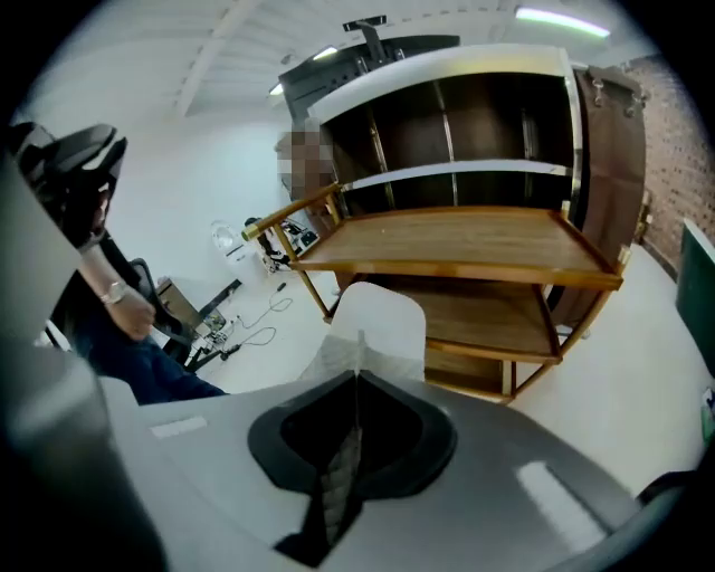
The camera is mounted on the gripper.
Which one's nearer, the spot at (475, 244) or the spot at (251, 259)?
spot at (475, 244)
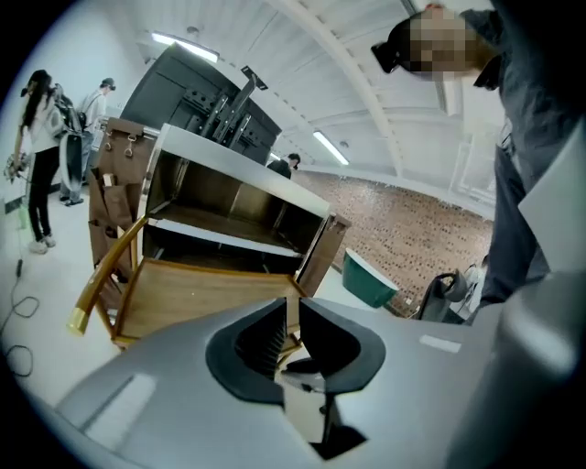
Which one's nearer, the spot at (317, 168) or the green bin seen at (371, 278)?
green bin seen at (371, 278)
